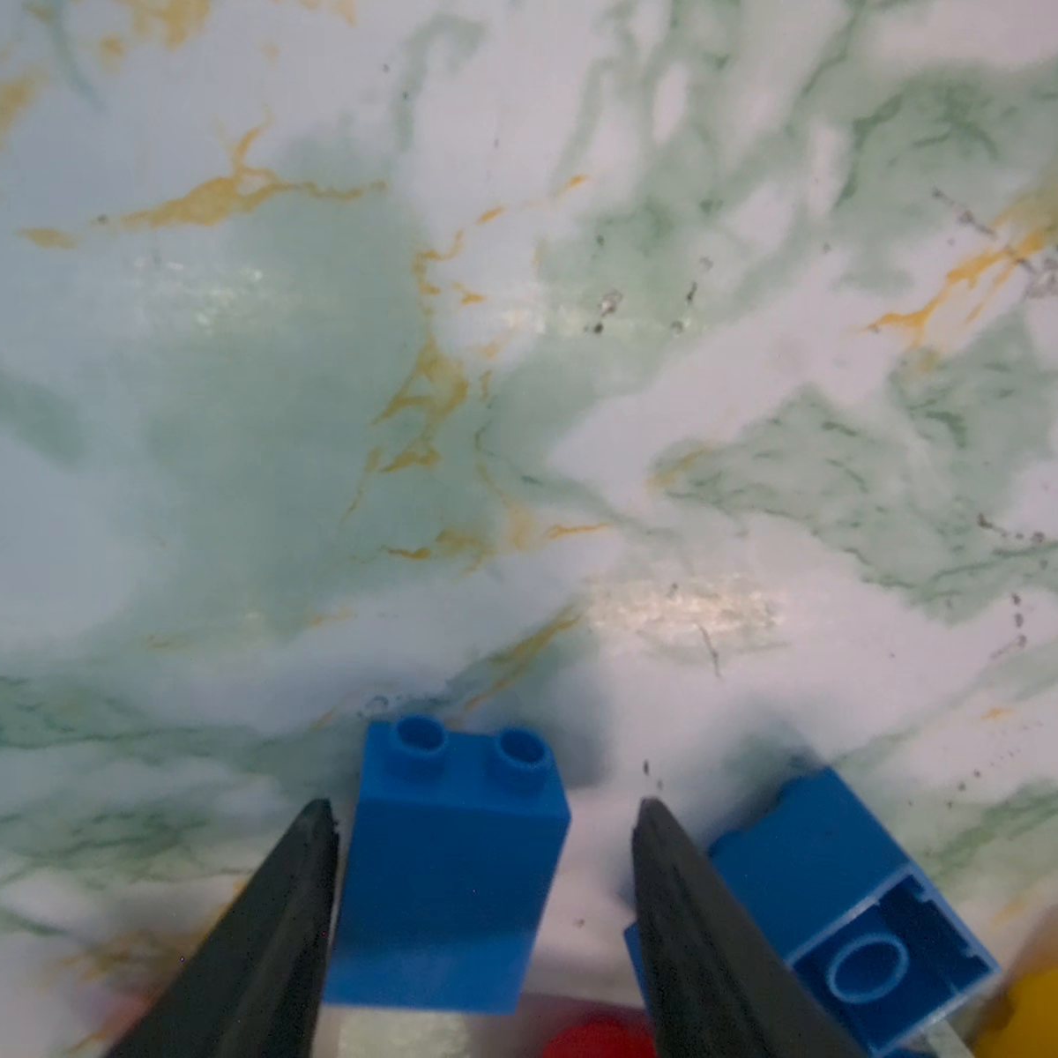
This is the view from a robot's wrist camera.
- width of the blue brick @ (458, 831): 31 millimeters
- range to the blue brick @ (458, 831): 86 millimeters
